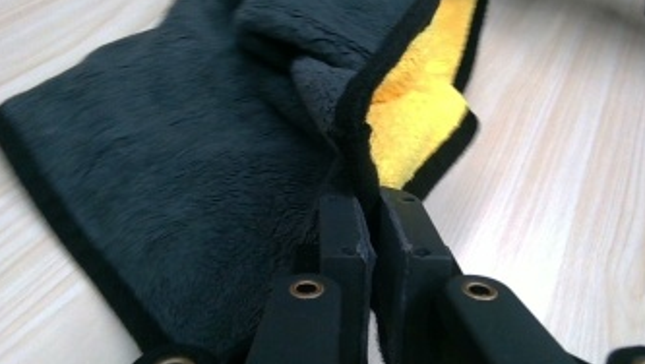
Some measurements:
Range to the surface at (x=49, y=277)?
The surface at (x=49, y=277) is at a depth of 0.151 meters.
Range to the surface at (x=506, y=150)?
The surface at (x=506, y=150) is at a depth of 0.225 meters.
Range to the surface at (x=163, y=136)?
The surface at (x=163, y=136) is at a depth of 0.194 meters.
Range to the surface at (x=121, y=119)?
The surface at (x=121, y=119) is at a depth of 0.195 meters.
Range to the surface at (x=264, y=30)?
The surface at (x=264, y=30) is at a depth of 0.223 meters.
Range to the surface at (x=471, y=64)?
The surface at (x=471, y=64) is at a depth of 0.261 meters.
